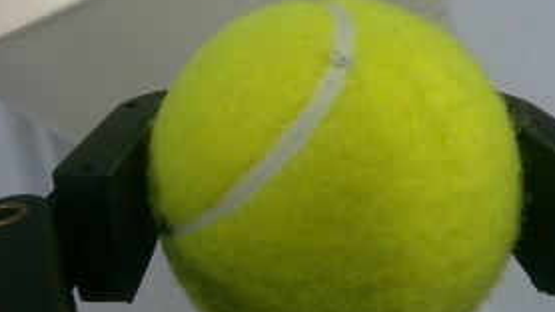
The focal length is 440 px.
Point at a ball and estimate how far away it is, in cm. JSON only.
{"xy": [334, 169], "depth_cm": 6.2}
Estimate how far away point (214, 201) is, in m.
0.07
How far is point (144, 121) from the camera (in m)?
0.09
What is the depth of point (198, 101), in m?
0.07
